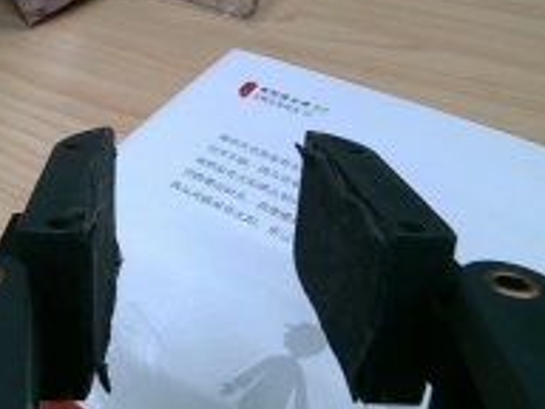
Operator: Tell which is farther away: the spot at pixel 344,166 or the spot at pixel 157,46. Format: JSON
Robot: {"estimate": "spot at pixel 157,46"}
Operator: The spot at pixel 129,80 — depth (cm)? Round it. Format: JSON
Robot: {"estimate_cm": 27}
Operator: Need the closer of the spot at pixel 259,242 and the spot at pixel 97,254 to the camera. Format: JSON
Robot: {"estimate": "spot at pixel 97,254"}
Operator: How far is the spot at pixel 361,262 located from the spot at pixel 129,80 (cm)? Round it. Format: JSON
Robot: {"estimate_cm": 21}
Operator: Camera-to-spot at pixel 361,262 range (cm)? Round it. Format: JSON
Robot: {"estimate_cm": 8}
